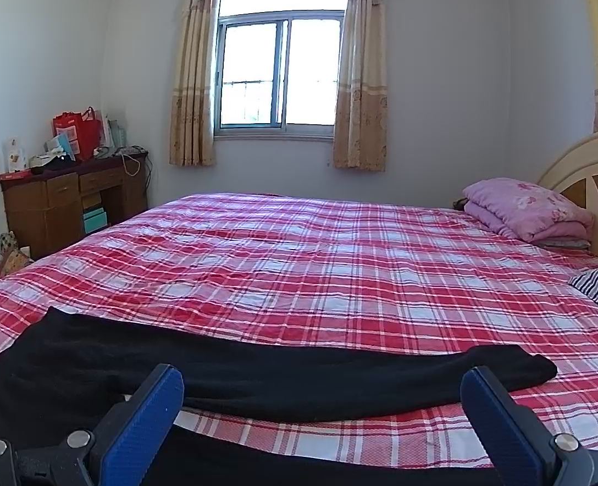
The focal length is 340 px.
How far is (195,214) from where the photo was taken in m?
1.193

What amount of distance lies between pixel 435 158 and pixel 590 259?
57.12 inches

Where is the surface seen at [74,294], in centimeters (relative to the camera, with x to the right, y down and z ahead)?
(-45.5, 9.5, 58.4)

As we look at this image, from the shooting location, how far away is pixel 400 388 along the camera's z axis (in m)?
0.378

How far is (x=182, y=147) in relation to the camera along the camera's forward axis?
8.535ft

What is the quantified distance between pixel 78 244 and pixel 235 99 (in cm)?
209.5

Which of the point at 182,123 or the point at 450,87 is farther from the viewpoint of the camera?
the point at 182,123

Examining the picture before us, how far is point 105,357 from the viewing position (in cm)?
41.8

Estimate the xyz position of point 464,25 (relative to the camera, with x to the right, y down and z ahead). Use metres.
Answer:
(1.121, -1.560, 1.866)

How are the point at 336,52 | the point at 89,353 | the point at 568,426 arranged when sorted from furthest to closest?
1. the point at 336,52
2. the point at 89,353
3. the point at 568,426

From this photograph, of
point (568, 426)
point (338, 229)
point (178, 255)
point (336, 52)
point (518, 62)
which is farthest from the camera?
point (336, 52)

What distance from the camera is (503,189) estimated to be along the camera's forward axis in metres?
1.285

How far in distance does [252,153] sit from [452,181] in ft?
4.894

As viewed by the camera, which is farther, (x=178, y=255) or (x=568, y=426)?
(x=178, y=255)

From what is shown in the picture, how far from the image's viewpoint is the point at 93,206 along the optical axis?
2083 millimetres

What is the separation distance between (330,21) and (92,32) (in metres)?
2.081

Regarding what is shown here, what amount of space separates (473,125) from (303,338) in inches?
86.37

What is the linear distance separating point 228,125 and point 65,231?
1483 millimetres

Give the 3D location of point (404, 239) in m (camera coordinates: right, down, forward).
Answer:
(0.323, -0.011, 1.022)

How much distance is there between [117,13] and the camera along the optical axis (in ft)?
7.965

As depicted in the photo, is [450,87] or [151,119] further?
[151,119]

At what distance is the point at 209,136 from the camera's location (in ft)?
8.340

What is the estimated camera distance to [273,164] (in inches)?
101.15
